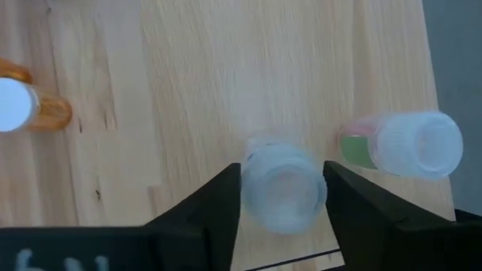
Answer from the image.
Operator: Which way should the camera turn, right or left, for the white cap seen at (18, 97) to still be visible after whatever is at the centre of the current view has left the frame?
Robot: Left.
Operator: Turning the image 90 degrees counterclockwise, in which half would the bottle seen at (34, 109) land, bottom or top?
Robot: Bottom.
Operator: If I push the white cap seen at (18, 97) from its left side, will it move toward the centre or away from the centre of the photo?
Robot: Toward the centre.
